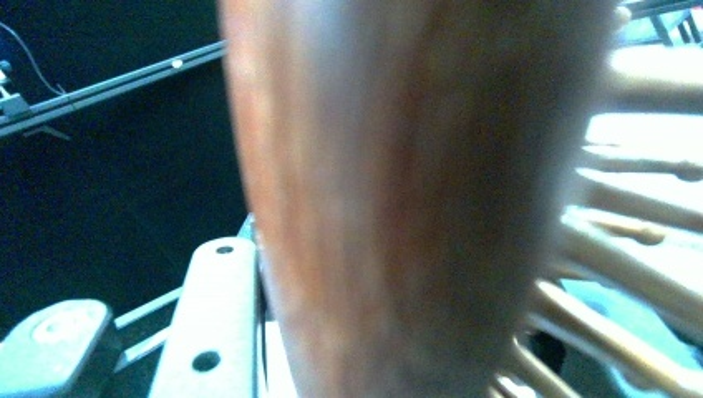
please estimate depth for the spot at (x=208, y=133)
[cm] 113.9
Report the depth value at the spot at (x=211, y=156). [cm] 116.7
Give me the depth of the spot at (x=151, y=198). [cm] 111.7
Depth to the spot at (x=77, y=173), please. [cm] 100.1
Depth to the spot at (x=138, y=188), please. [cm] 108.9
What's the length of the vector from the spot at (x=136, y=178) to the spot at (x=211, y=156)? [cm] 22.4
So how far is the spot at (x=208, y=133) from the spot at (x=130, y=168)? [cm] 24.5
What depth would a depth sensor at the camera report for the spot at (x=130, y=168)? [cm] 106.0
